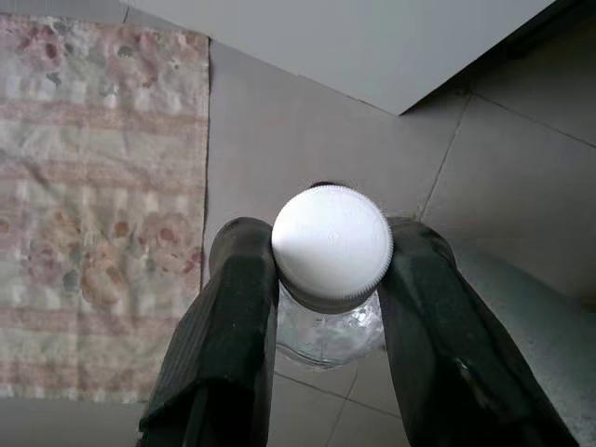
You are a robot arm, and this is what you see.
Input: In this picture, how far from the camera is the floor tiles at (279, 121)?
a: 0.240 meters b: 0.387 meters c: 1.011 meters d: 0.626 meters
Output: d
Input: In this picture, how far from the camera is point (25, 135)?
a: 1.174 meters b: 0.611 meters
Output: b
Input: In this picture, how far from the camera is the white-capped bottle at (330, 244)?
a: 0.148 meters b: 0.043 meters c: 0.023 meters d: 0.080 meters
Output: d
Input: In this picture, how far from the camera is point (538, 162)?
a: 0.654 meters b: 0.446 meters
Output: a
